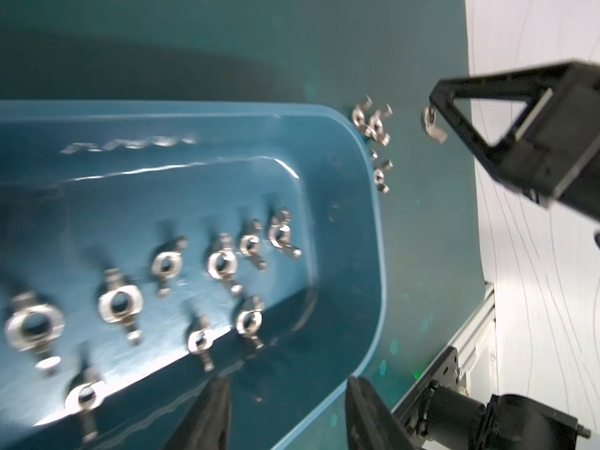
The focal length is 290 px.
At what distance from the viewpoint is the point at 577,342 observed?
503 millimetres

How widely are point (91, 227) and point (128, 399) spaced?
9.1 centimetres

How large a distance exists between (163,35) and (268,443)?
219mm

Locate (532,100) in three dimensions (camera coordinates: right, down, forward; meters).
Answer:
(0.134, -0.067, 0.174)

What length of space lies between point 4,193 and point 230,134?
0.105 meters

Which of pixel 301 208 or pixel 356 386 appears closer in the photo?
pixel 356 386

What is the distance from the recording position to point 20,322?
12.8 cm

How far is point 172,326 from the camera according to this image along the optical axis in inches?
6.82

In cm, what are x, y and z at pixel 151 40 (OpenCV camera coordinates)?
(-8.4, -9.8, 16.5)

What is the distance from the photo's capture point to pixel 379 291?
0.701 feet

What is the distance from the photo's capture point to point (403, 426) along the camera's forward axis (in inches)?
13.64

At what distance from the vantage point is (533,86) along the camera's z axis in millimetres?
177

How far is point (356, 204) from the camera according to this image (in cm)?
21.3

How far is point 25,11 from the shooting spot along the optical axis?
0.426 feet

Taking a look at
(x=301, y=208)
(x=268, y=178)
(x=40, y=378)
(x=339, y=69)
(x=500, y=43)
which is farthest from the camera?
(x=500, y=43)

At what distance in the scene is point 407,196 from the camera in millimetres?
355

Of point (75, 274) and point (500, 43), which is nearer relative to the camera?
point (75, 274)

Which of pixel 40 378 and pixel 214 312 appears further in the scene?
pixel 214 312

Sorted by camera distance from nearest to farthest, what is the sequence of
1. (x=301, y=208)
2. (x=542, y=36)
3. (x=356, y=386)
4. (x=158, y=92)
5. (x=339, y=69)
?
(x=356, y=386), (x=158, y=92), (x=301, y=208), (x=339, y=69), (x=542, y=36)

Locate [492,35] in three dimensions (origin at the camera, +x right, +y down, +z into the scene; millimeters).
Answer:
(313, -288, 493)

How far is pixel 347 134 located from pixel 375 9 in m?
0.202

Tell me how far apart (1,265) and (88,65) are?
9.8cm

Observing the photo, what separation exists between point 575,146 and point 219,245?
0.201 m
